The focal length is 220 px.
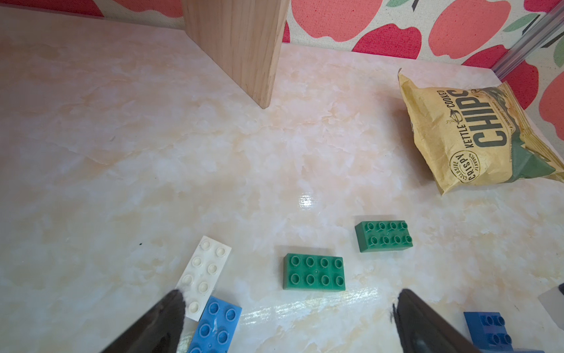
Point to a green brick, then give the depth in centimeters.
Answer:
(313, 272), 23.5 centimeters

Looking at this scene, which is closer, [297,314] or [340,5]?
[297,314]

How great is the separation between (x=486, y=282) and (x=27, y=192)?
1.791 ft

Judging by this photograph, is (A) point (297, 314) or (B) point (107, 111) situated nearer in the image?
(A) point (297, 314)

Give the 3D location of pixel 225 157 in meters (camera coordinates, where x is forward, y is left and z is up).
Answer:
(0.301, 0.074, 0.024)

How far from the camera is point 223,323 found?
0.201m

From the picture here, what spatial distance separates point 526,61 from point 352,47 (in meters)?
0.481

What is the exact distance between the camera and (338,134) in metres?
0.360

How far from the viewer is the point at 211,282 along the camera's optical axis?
0.214 m

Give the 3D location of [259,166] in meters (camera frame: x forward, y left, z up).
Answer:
(0.305, 0.029, 0.014)

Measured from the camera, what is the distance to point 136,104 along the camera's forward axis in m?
0.313

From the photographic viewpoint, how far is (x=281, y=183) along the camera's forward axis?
11.78 inches

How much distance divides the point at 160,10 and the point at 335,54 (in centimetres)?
33.8

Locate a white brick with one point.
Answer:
(205, 275)

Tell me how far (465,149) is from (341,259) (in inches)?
9.41

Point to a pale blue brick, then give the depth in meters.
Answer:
[215, 337], 0.195 meters

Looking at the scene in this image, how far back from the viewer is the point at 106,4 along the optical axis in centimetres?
39.4

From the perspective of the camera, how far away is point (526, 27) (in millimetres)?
521

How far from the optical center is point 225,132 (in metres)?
0.320

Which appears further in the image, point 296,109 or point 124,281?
point 296,109
